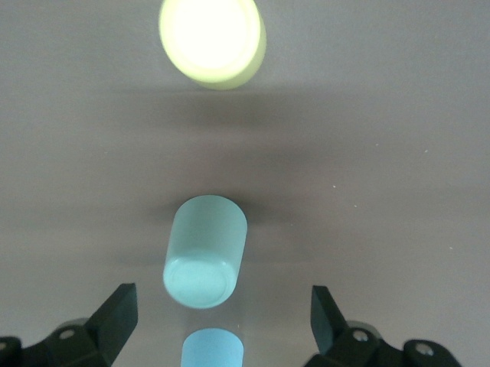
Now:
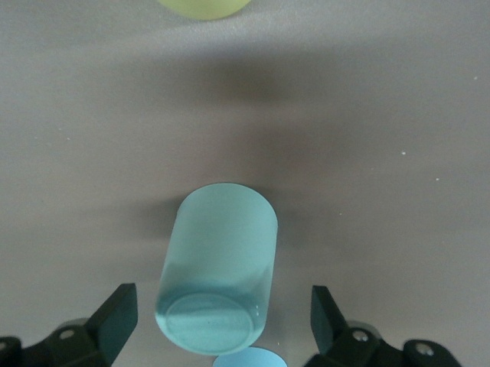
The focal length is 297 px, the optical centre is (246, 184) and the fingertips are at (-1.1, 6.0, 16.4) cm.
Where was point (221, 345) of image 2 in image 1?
[205, 299]
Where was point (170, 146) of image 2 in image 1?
[174, 165]
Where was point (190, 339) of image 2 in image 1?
[184, 294]
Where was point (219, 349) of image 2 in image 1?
[203, 302]
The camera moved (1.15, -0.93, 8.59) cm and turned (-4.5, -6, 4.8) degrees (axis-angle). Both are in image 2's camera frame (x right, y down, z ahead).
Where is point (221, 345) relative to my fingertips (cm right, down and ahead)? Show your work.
Same point in image 1: (205, 299)
Lens distortion: small
With the camera's turn undone = (205, 299) rotated by (4.5, 6, -4.8) degrees = (245, 274)
Shift in y = 274 - 345 = -71 px
Pixels from centre = 274 - 184 = 90 px
Depth = (focal length * move down - pixels from centre * move ahead) / shift = (297 * (-0.93) - 90 * 8.59) / (-71) = (-276.21 - 773.1) / (-71) = -1049.31 / (-71) = 14.8 cm
Right of the camera = (x - centre x) * depth / focal length = (221 - 246) * 14.8 / 297 = -1.2 cm
Down from the camera = (y - centre y) * depth / focal length = (345 - 184) * 14.8 / 297 = 8.0 cm
Offset = (right, down, depth) - fingertips = (-1.2, 8.0, 14.8) - (-1.1, 6.0, 16.4) = (-0.1, 2.0, -1.6) cm
If I closed now, would that point be between the fingertips? no
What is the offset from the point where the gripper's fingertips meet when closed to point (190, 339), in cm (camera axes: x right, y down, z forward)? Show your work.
Same point in image 1: (184, 294)
Lens distortion: small
With the camera's turn undone = (184, 294) rotated by (4.5, 6, -4.8) degrees = (225, 270)
Shift in y = 270 - 339 = -69 px
Pixels from centre = 270 - 184 = 86 px
Depth = (focal length * move down - pixels from centre * move ahead) / shift = (297 * (-0.93) - 86 * 8.59) / (-69) = (-276.21 - 738.74) / (-69) = -1014.95 / (-69) = 14.7 cm
Right of the camera = (x - centre x) * depth / focal length = (190 - 246) * 14.7 / 297 = -2.8 cm
Down from the camera = (y - centre y) * depth / focal length = (339 - 184) * 14.7 / 297 = 7.7 cm
Offset = (right, down, depth) - fingertips = (-2.8, 7.7, 14.7) - (-1.1, 6.0, 16.4) = (-1.7, 1.7, -1.7) cm
If I closed now, would that point be between the fingertips? maybe
